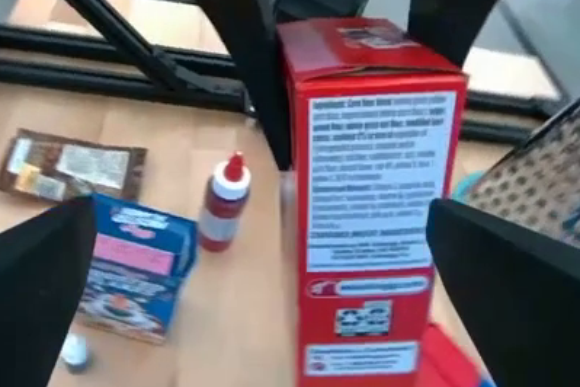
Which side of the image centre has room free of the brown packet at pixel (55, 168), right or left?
right

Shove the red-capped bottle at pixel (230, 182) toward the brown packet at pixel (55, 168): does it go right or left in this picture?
left

